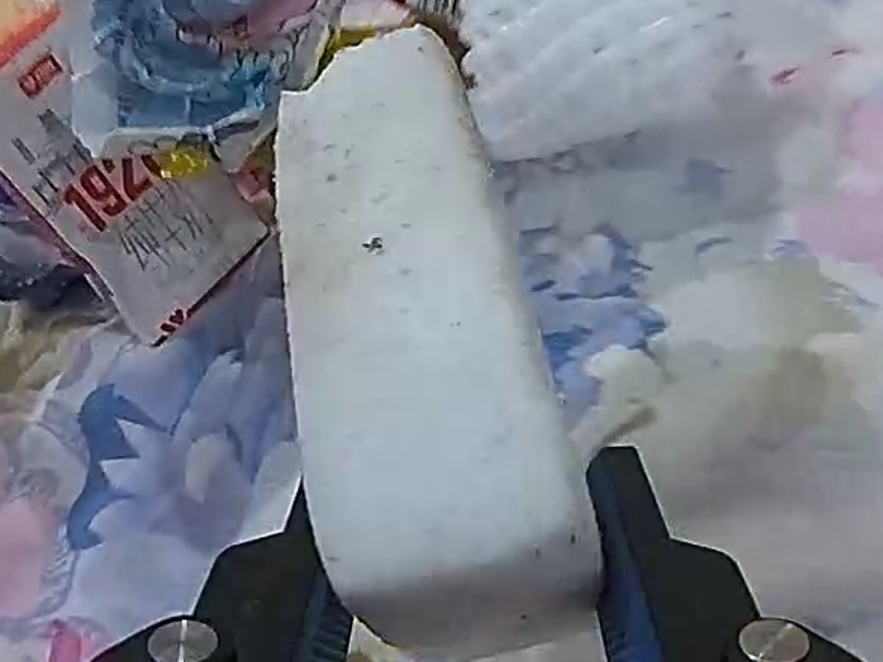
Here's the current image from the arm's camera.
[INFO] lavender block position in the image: not in frame
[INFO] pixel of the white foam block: [426, 342]
